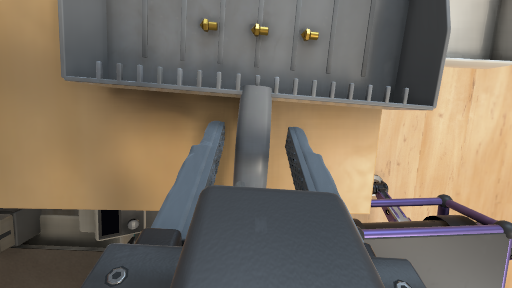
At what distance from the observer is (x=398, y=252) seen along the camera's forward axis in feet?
1.452

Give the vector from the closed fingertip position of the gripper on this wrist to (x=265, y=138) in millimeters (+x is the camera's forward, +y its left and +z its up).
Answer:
(-18, -6, -3)

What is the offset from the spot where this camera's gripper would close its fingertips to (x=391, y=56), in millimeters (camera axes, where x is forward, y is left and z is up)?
(26, -114, 66)

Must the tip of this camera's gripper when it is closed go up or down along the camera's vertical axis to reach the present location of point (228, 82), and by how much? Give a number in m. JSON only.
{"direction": "up", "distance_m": 0.044}

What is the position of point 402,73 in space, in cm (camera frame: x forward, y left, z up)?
(19.0, -12.0, 5.8)

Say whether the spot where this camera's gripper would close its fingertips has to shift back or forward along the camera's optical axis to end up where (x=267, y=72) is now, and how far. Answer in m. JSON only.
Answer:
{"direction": "forward", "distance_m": 0.024}

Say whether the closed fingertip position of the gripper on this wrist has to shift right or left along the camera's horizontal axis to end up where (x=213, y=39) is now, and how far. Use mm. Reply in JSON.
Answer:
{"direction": "left", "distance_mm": 34}

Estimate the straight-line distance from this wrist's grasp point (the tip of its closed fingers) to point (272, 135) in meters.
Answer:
0.038

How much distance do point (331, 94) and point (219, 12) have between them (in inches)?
4.35

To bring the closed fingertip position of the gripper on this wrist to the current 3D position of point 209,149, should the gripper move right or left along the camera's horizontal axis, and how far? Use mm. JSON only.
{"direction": "left", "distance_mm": 25}

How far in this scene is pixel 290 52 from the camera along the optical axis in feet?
0.625

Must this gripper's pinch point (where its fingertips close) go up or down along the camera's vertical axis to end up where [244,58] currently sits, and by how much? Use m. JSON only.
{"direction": "up", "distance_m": 0.063}

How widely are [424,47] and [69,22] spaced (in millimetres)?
239

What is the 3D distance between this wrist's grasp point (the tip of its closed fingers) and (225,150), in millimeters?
46

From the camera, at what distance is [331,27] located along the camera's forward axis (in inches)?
7.40

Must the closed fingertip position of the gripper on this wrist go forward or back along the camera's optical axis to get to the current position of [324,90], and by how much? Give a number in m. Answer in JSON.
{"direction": "forward", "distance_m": 0.028}

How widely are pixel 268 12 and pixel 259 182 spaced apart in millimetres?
134

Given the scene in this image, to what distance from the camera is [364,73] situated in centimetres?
19.4

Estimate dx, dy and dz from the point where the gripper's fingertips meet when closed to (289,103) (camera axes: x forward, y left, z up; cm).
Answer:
(3.2, -2.9, 2.8)

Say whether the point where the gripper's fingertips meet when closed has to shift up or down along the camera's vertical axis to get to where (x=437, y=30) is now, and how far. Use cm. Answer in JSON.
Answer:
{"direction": "up", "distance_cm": 7.0}
